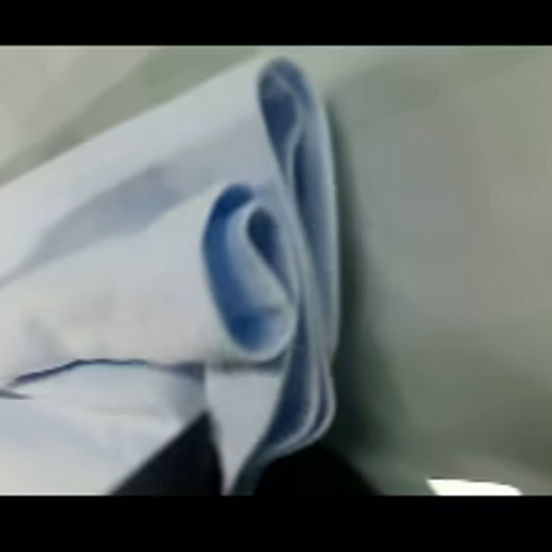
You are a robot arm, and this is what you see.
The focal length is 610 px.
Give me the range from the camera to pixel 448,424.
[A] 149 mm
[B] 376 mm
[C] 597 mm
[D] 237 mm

[A]

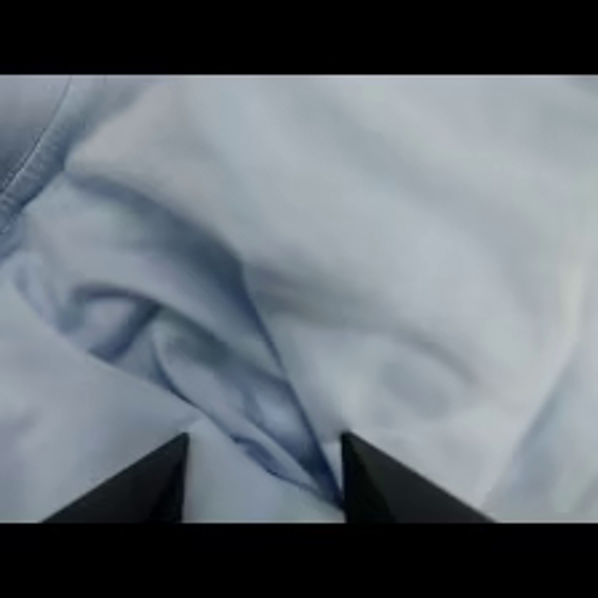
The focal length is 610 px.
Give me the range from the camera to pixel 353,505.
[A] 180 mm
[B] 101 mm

[A]

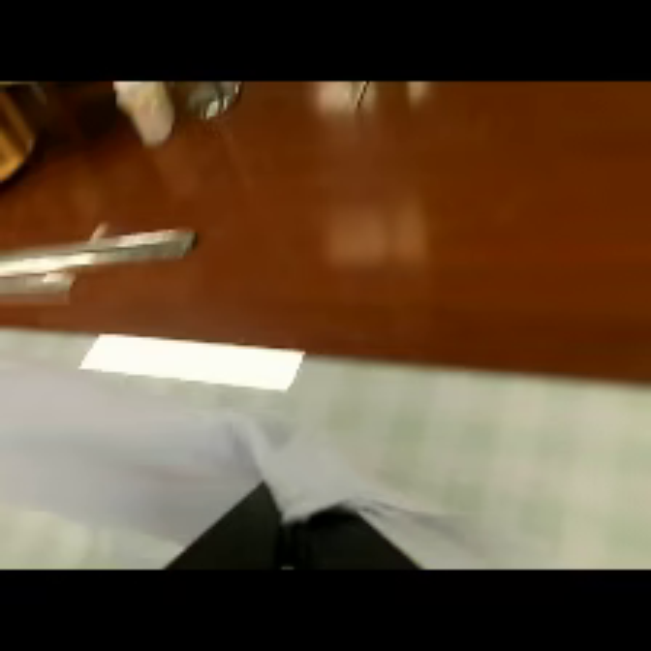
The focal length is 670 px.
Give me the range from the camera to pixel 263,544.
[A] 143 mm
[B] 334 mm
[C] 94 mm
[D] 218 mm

[A]

